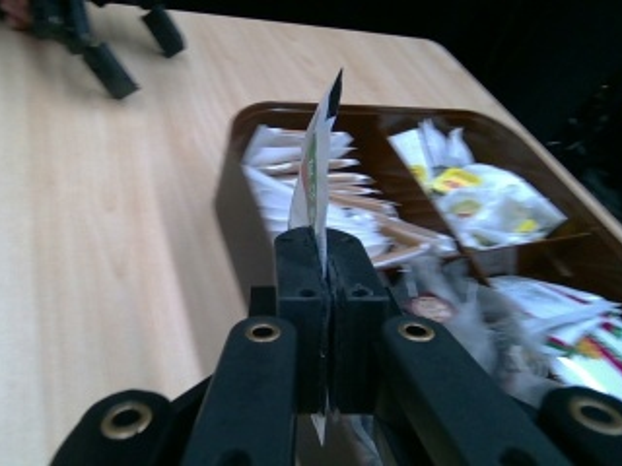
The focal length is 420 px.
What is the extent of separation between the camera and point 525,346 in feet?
0.730

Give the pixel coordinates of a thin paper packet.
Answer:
(315,166)

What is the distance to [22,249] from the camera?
8.53 inches

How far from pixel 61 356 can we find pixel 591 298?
31.0 cm

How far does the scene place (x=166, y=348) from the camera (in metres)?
0.212

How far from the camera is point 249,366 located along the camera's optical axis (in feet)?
0.204

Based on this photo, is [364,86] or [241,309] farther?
[364,86]

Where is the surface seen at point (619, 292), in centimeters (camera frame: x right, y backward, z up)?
(21.3, -30.8, -4.1)

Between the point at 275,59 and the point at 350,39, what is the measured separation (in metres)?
0.138

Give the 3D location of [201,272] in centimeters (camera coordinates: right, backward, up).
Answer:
(-6.6, -24.7, -2.4)

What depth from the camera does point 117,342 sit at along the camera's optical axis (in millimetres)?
205

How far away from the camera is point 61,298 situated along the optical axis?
20.8 centimetres

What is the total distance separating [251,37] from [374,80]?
0.143 m

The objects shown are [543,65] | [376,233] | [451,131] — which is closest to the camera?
[376,233]

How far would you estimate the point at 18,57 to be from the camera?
1.014 ft

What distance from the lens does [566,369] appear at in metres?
0.243

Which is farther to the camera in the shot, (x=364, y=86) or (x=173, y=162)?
(x=364, y=86)

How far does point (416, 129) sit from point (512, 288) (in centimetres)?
13.8
